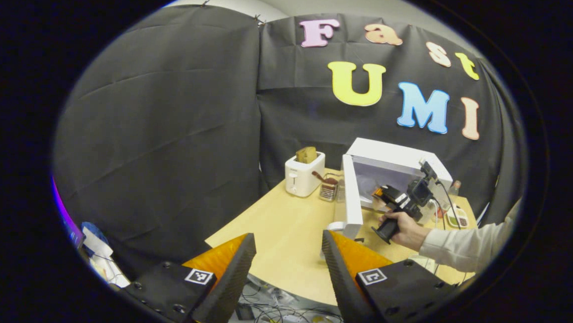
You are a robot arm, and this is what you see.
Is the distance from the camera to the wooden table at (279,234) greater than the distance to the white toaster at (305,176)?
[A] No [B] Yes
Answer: A
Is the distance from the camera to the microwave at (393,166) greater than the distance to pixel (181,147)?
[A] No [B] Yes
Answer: A
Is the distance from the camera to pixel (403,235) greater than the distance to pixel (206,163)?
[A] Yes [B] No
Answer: B
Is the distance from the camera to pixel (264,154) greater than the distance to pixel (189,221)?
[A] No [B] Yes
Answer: B
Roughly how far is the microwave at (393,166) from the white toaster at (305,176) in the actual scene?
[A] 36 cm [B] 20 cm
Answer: A
